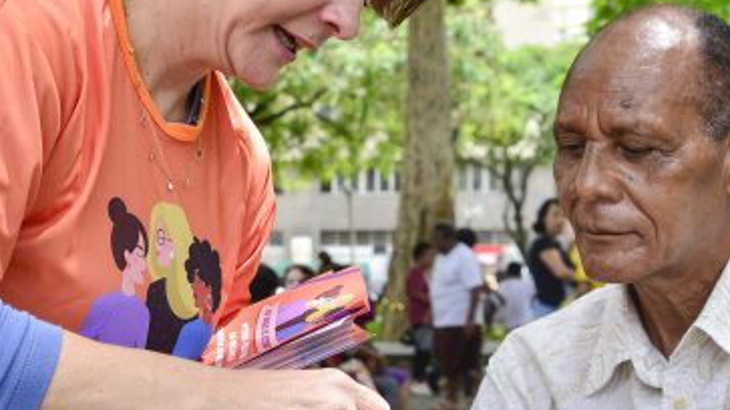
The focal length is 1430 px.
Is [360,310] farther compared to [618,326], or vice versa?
[618,326]

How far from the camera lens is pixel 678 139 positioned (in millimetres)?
2249

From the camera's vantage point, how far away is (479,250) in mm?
47242

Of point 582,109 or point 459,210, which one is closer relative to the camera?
point 582,109

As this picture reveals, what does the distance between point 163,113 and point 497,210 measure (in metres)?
56.8

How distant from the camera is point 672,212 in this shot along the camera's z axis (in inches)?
88.9

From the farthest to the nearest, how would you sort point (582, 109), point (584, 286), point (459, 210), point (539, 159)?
point (459, 210)
point (539, 159)
point (584, 286)
point (582, 109)

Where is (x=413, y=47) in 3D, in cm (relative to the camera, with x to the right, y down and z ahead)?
(61, -198, 1798)

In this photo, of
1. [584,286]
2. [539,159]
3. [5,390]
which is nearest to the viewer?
[5,390]

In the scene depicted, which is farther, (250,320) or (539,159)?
(539,159)

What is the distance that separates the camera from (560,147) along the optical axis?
7.79ft

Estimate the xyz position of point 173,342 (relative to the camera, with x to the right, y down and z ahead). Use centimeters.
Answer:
(-24, 17, 179)

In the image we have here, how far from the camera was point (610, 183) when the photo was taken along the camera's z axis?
2.26 meters

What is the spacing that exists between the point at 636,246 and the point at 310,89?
28002mm

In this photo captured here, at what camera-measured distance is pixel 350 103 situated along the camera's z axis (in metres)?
31.8

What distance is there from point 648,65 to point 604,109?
0.32 ft

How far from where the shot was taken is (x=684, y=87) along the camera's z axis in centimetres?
226

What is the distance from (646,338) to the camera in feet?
7.70

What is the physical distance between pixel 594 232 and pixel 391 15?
0.51 metres

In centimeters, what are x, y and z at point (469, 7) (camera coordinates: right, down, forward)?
(247, -469, 3386)

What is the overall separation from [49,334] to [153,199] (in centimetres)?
41

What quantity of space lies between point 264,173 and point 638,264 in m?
0.61

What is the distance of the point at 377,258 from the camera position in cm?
5048
